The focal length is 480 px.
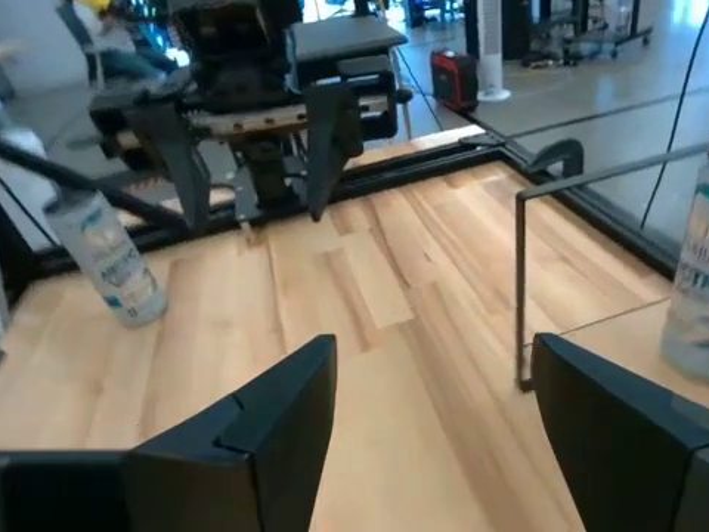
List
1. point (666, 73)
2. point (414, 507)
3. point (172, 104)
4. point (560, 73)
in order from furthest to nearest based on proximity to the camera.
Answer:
point (560, 73) > point (666, 73) > point (414, 507) > point (172, 104)

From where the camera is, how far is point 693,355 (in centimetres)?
30.2

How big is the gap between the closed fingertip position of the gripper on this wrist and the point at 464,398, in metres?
0.311

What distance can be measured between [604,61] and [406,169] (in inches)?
162.74

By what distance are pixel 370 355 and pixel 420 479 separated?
139mm

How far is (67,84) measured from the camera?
4.931 meters

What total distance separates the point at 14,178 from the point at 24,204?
48 millimetres

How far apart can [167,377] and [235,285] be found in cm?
14.9

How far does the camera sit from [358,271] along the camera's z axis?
584mm

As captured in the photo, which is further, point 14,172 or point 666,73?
point 666,73

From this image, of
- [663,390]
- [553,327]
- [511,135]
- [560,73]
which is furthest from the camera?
[560,73]

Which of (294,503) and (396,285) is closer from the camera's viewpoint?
(294,503)

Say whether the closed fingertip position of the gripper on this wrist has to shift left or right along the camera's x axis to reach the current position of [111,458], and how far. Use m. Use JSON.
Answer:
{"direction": "left", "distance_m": 0.038}

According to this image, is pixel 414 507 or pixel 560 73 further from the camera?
pixel 560 73

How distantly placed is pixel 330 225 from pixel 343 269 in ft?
0.401

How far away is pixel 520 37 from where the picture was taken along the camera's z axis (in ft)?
13.609

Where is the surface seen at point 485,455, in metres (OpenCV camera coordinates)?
(0.098, 0.142, 0.349)

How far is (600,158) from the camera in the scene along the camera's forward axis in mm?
2533

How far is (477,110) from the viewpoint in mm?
3519

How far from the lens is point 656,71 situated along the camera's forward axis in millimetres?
3498

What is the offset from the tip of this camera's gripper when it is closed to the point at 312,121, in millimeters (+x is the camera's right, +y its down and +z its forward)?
(-44, -102, 173)

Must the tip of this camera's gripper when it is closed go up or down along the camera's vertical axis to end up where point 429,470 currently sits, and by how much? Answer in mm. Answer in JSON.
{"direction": "down", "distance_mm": 132}

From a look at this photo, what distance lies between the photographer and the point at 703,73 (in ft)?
10.520

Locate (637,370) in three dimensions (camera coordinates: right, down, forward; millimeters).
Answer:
(205, 75, 328)

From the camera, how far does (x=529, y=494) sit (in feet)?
1.042

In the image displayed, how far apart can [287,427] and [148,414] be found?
1.434 ft

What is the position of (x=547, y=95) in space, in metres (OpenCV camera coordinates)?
(1.457, -1.289, 3.491)
